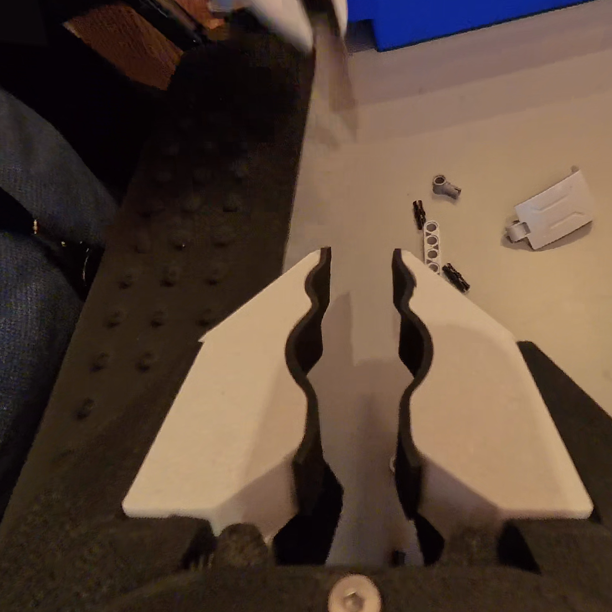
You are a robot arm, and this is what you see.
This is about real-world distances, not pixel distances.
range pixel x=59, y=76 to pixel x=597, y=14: 34.3 centimeters.
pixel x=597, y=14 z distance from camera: 26.1 centimeters.
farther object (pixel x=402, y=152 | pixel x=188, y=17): Pixel x=188, y=17.
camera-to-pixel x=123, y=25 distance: 57.6 centimeters.
